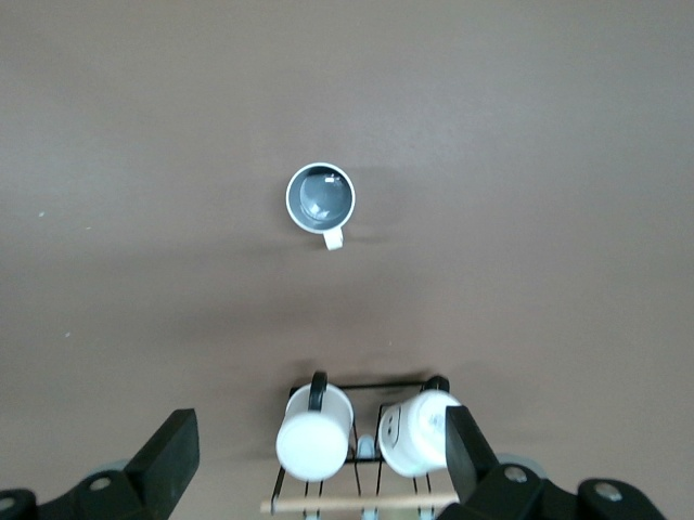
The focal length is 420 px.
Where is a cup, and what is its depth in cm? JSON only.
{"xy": [311, 446], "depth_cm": 49.8}
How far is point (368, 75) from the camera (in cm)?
56.5
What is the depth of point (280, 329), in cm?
63.7
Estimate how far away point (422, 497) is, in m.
0.50
